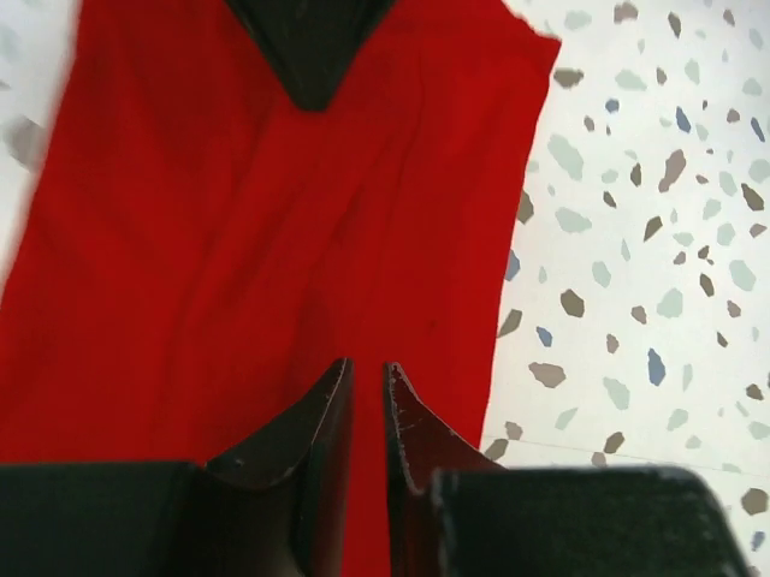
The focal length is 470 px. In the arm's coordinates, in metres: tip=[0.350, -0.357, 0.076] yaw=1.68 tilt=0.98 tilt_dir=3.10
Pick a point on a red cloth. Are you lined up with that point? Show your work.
Red cloth: at (225, 239)
Spot straight below the gripper: (343, 364)
Offset right in the picture ≈ -0.052 m
Offset up in the picture ≈ 0.052 m
Picture right, in the arm's axes = (cos(yaw), sin(yaw)) = (cos(1.68), sin(1.68)) = (-0.109, 0.994)
Picture up, in the arm's axes = (-sin(yaw), cos(yaw)) = (-0.994, -0.109)
Move = offset right × picture right + offset up × picture up = -0.052 × (-0.109, 0.994) + 0.052 × (-0.994, -0.109) = (-0.046, -0.057) m
New position = tip + move = (0.350, -0.357) + (-0.046, -0.057) = (0.304, -0.414) m
Distance to move = √((-0.046)² + (-0.057)²) = 0.073 m
Lined up (within 0.02 m)? 0.073 ≥ 0.02, so no
